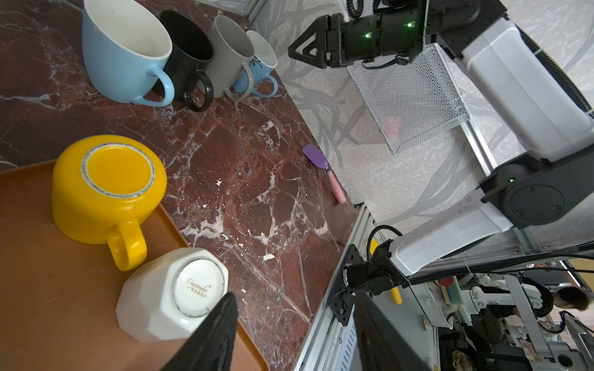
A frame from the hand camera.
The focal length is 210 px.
| camera range to the white mug near <170, 295> | 170 mm. |
| nearest pick (point <230, 348>, the yellow mug near <109, 189>) | Point <230, 348>. |
| spatial distance the yellow mug near <109, 189> to point <392, 90> | 607 mm. |
| camera-to-point <454, 159> distance | 610 mm. |
| point <355, 133>/point <392, 90> closer to camera | Point <392, 90>. |
